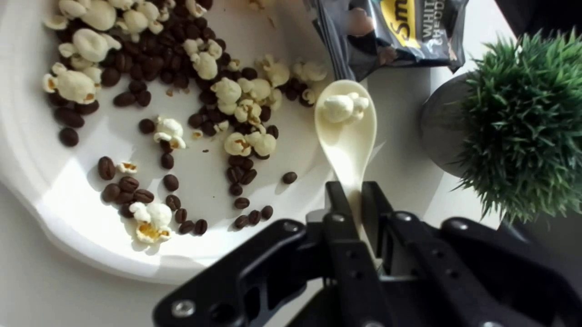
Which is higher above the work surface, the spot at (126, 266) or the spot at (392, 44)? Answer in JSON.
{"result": "spot at (392, 44)"}

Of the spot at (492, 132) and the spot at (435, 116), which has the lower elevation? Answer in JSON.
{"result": "spot at (435, 116)"}

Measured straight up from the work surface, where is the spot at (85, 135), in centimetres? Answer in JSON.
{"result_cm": 0.0}

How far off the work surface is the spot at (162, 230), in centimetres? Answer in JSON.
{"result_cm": 1.6}

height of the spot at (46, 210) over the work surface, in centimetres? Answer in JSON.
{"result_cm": 1.7}

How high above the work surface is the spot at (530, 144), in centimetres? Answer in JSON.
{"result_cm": 10.2}

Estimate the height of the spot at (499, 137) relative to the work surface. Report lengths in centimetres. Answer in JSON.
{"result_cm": 8.7}

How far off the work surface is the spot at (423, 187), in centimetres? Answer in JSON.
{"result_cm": 0.0}

